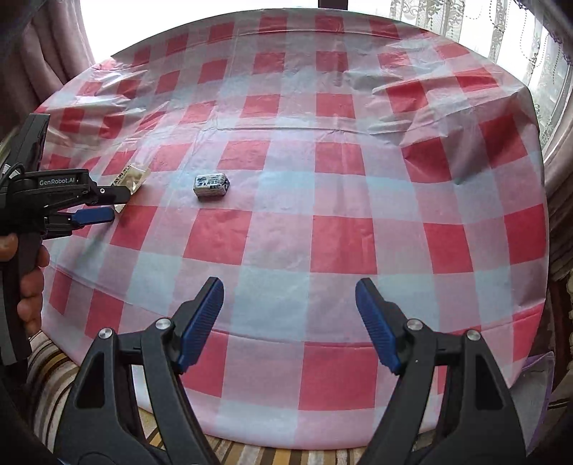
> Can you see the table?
yep
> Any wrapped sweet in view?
yep
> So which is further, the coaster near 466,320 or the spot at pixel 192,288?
no coaster in this image
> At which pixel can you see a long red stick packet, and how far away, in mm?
long red stick packet not found
